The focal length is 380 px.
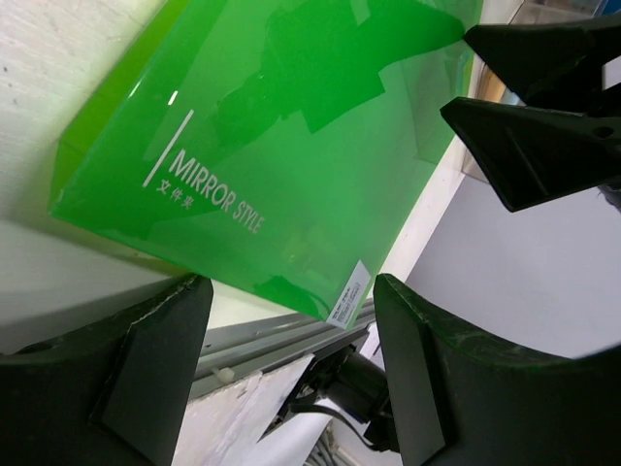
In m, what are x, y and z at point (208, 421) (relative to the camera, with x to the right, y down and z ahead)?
(-0.055, 0.107, 0.219)

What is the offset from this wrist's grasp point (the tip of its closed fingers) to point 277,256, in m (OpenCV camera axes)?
(-0.006, -0.008, 0.021)

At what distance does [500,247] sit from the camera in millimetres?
630

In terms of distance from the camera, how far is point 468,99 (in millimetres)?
215

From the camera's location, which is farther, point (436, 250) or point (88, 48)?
point (436, 250)

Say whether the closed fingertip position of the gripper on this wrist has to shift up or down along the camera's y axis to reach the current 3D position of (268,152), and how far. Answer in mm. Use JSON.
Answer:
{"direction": "up", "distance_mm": 46}

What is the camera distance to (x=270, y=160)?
13.4cm

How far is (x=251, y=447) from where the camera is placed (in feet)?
1.12

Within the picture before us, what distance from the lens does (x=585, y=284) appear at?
22.78 inches

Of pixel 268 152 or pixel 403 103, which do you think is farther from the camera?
pixel 403 103

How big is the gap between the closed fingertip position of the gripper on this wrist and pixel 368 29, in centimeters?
10.5

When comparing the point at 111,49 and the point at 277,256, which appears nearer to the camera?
the point at 111,49

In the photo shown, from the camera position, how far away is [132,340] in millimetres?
85

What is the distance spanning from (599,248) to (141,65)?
69.5 centimetres

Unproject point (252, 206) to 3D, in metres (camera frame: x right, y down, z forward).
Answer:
(-0.018, -0.011, 0.136)

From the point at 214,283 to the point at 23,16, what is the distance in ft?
0.37

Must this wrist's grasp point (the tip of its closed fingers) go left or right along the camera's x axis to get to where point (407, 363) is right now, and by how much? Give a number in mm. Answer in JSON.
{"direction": "right", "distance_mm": 32}

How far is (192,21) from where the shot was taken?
8.6 centimetres

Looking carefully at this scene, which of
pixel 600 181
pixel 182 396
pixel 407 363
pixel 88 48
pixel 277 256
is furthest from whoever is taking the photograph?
pixel 600 181

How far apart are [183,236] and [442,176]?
1.310 feet

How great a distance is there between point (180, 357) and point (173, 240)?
0.04 meters

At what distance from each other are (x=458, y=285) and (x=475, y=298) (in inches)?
1.34

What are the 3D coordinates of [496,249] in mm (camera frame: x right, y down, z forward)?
(322, 22, 632)

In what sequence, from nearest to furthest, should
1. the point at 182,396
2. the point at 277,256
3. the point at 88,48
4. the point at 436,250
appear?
the point at 88,48 → the point at 182,396 → the point at 277,256 → the point at 436,250

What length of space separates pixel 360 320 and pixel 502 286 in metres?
0.29

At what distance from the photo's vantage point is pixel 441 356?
2.92 inches

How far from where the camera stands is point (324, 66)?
0.449ft
